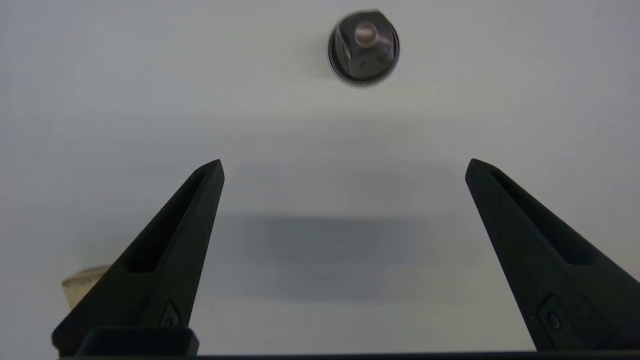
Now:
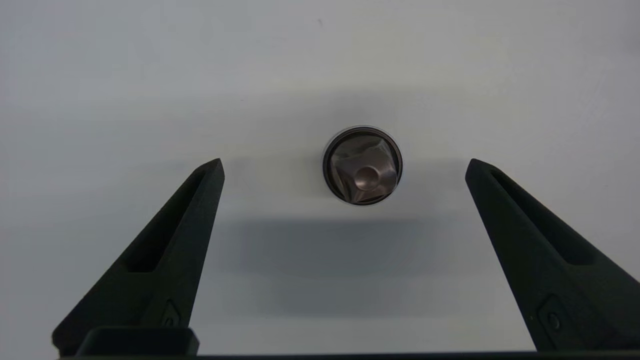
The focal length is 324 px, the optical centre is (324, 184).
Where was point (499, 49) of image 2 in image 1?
out of view
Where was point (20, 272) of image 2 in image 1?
[50, 143]
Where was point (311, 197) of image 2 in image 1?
[315, 79]
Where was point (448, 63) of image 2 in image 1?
out of view
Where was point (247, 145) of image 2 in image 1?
[261, 27]
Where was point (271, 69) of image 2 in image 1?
out of view
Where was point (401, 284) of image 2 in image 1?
[394, 166]
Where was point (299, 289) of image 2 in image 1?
[301, 167]
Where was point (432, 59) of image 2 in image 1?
out of view
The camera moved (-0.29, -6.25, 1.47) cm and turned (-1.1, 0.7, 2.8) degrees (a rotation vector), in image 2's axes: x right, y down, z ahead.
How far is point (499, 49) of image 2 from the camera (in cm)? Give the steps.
Match in image 1: out of view, so can't triangulate
Depth ≈ 13.4 cm
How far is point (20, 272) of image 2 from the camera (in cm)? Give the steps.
Match in image 1: (50, 143)
Lens distortion: small
With the camera's turn undone = (50, 143) rotated by (1.1, -0.7, -2.8) degrees = (41, 150)
Parallax in y = 150 - 272 = -122 px
Pixels from centre = 150 - 184 = -34 px
Depth = (focal length × move down - pixels from centre × move ahead) / parallax = (324 × (-6.25) - (-34) × 1.47) / (-122) = (-2025 - (-49.98)) / (-122) = -1975.02 / (-122) = 16.2 cm
